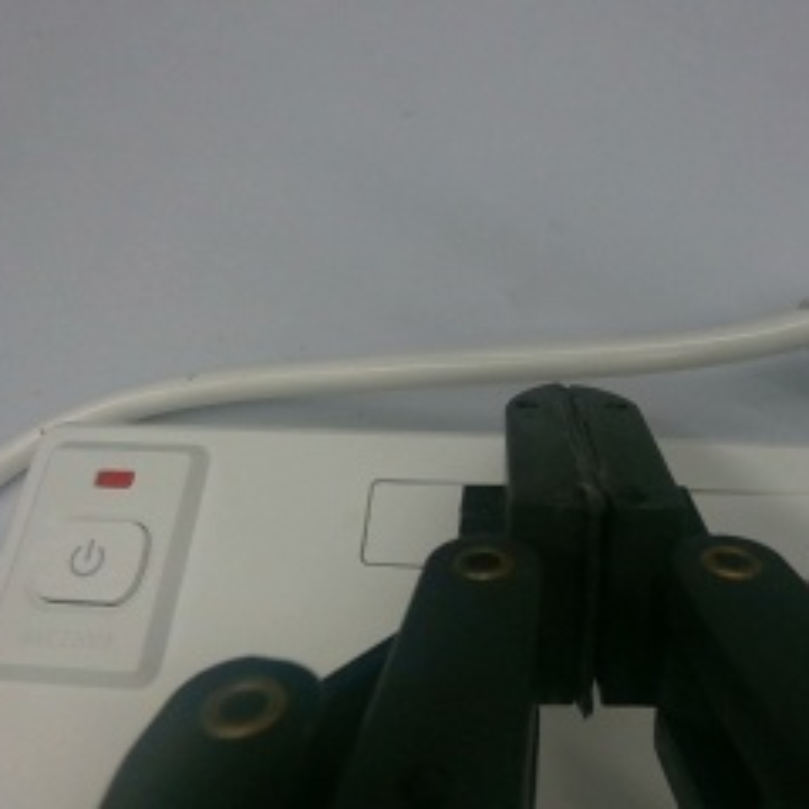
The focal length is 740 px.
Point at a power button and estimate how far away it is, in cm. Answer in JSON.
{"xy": [92, 554], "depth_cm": 11.7}
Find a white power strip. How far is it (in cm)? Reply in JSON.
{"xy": [241, 537], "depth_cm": 11.7}
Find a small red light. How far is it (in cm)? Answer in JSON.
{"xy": [112, 480], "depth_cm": 12.2}
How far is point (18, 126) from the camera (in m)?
0.20
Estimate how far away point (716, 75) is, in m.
0.19
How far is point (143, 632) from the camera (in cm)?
11.1
